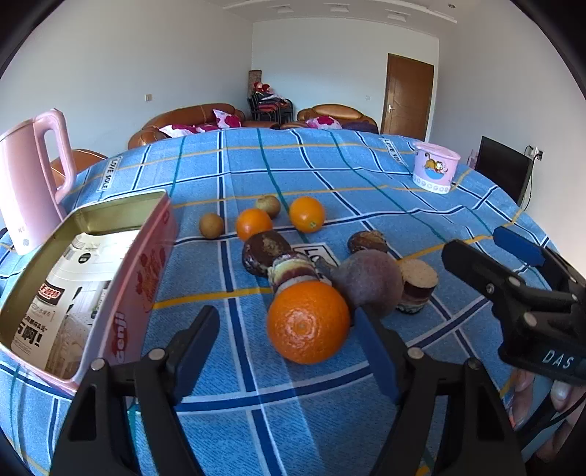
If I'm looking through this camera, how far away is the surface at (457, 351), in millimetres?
117 millimetres

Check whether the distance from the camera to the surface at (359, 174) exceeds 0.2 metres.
yes

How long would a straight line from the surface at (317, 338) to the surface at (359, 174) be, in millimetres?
336 millimetres

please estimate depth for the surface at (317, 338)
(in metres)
0.104 metres

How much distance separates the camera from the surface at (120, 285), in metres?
0.115 metres

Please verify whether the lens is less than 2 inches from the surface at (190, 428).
no

